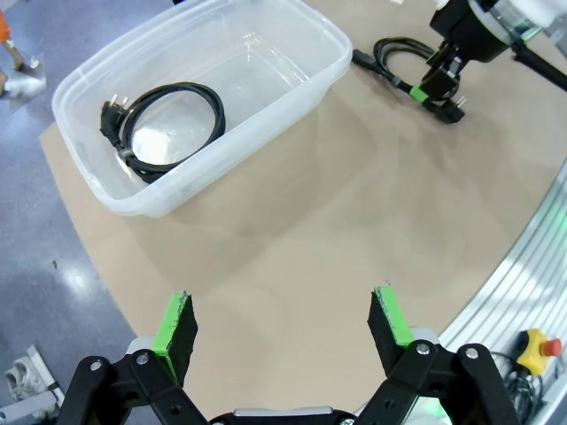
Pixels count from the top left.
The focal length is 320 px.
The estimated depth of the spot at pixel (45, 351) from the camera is 43 in.
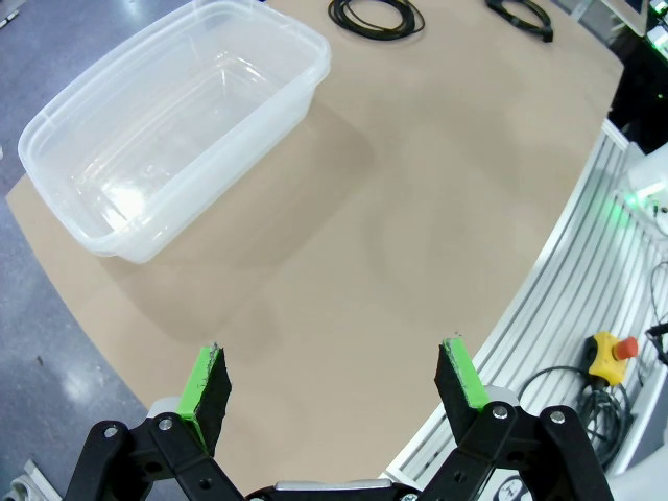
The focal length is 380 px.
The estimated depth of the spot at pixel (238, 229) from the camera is 16 in.
